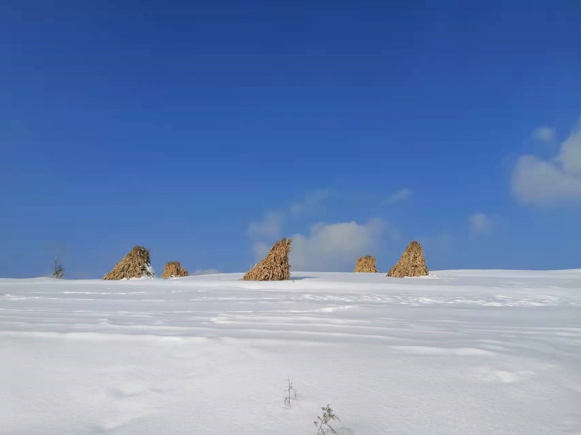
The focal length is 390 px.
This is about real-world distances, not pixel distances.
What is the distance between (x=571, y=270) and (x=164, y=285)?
16321 millimetres

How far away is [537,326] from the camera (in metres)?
3.49

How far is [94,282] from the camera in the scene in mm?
9820

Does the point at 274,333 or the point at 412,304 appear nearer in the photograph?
the point at 274,333

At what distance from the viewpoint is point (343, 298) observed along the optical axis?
6.05 meters

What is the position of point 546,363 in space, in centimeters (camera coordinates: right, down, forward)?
(148, 84, 224)

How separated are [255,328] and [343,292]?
465 cm

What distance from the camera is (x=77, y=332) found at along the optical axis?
8.96ft

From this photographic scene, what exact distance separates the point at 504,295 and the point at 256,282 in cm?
524

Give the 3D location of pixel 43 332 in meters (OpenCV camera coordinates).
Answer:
(-1.72, 0.80, 2.71)

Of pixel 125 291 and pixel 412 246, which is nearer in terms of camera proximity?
pixel 125 291

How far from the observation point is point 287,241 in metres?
10.8

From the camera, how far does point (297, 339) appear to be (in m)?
2.61

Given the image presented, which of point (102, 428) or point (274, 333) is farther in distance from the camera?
point (274, 333)

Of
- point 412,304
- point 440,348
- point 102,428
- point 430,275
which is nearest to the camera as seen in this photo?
point 102,428

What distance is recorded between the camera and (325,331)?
294 cm

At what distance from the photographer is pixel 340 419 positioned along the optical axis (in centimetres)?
157

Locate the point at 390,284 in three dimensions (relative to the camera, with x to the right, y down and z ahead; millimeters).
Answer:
(2321, 1545, 9000)

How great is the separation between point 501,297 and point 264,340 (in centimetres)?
579

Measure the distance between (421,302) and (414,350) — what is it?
3432 mm

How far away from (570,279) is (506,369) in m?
11.9

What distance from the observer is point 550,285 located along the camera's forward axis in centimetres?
934

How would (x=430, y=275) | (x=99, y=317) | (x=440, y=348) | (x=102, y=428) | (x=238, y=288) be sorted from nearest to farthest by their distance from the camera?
(x=102, y=428) < (x=440, y=348) < (x=99, y=317) < (x=238, y=288) < (x=430, y=275)
